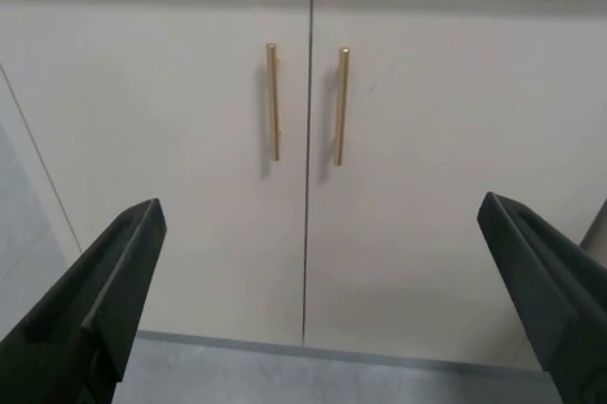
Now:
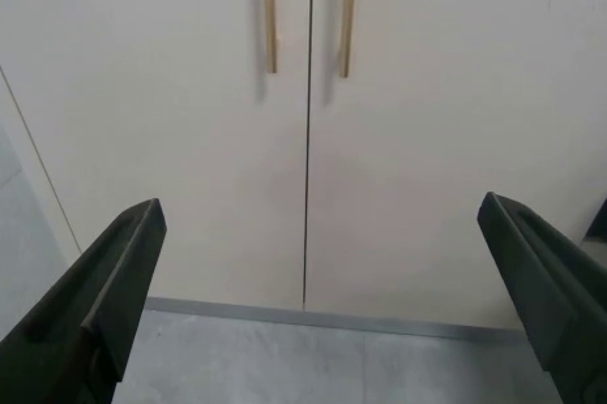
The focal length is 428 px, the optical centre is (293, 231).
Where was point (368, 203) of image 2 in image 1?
[361, 260]
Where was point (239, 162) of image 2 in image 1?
[245, 225]
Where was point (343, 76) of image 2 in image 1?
[337, 164]
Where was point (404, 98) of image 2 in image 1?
[390, 177]
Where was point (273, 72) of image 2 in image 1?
[276, 158]
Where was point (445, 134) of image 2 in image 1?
[428, 206]
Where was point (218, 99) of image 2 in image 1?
[227, 176]
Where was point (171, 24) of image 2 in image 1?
[187, 117]
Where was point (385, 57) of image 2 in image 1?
[374, 146]
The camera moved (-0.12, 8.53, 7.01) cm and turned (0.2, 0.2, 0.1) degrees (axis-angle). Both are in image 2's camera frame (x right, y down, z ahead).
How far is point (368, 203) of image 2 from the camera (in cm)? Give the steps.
Same point in image 1: (361, 260)
Lens distortion: small
Without the rotation = (361, 260) rotated by (-0.2, -0.2, -0.1) degrees = (360, 261)
Parallax in y = 261 − 203 = 58 px
Pixels from centre = 261 − 231 = 30 px
Depth = (focal length × move down − pixels from centre × move ahead) ÷ parallax = (428 × 8.53 − 30 × 7.01) ÷ 58 = (3650.84 − 210.3) ÷ 58 = 3440.54 ÷ 58 = 59.3 cm
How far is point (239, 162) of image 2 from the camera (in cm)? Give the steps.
Same point in image 1: (245, 225)
Lens distortion: small
Without the rotation = (245, 225) rotated by (-0.2, -0.2, -0.1) degrees = (243, 227)
Parallax in y = 227 − 162 = 65 px
Pixels from centre = 227 − 231 = -4 px
Depth = (focal length × move down − pixels from centre × move ahead) ÷ parallax = (428 × 8.53 − (-4) × 7.01) ÷ 65 = (3650.84 − (-28.04)) ÷ 65 = 3678.88 ÷ 65 = 56.6 cm
